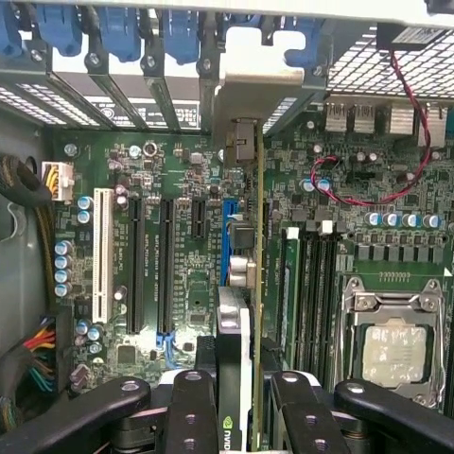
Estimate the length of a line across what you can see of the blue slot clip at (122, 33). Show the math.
Actual size: about 1.2 cm
Opposite edges: (102, 36), (138, 32)
Size in pixels = sqrt((138 - 102)^2 + (36 - 32)^2) = 36 px
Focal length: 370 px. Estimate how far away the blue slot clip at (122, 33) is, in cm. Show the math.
Depth = focal length * actual size / size in pixels = 370 * 1.2 / 36 = 12.3 cm
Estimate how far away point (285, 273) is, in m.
0.250
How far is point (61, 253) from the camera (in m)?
0.240
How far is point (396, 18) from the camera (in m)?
0.097
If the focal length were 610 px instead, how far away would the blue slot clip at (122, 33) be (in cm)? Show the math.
Depth = focal length * actual size / size in pixels = 610 * 1.2 / 36 = 20.3 cm
